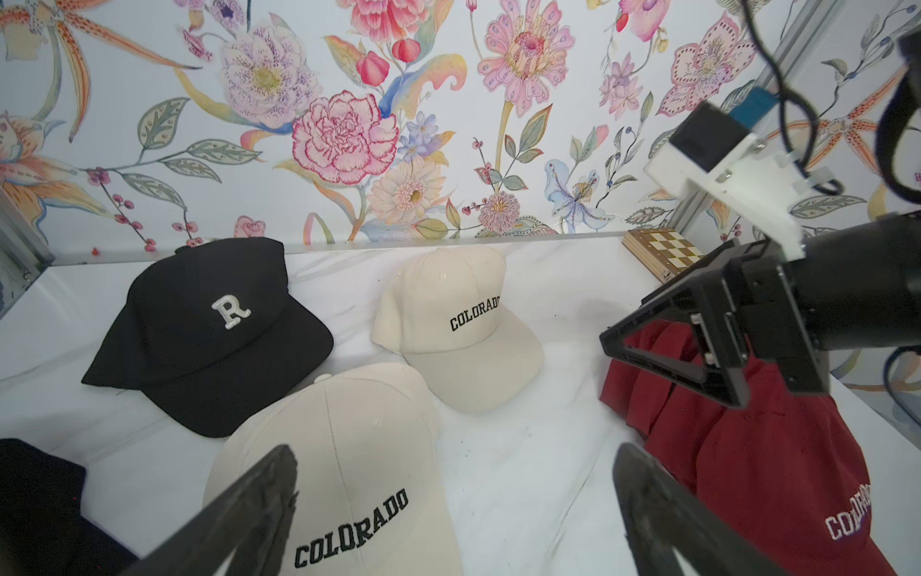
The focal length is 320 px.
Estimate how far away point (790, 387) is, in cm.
15.2
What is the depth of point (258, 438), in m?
0.23
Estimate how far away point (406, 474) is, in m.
0.26
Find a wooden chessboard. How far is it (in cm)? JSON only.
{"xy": [660, 246], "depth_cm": 64.1}
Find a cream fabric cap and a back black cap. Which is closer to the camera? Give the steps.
Cream fabric cap: at (442, 320), depth: about 39.2 cm
Back black cap: at (212, 341), depth: about 34.5 cm
Depths: 34.5 < 39.2
Answer: back black cap
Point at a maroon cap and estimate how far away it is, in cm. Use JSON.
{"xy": [769, 462], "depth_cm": 28.1}
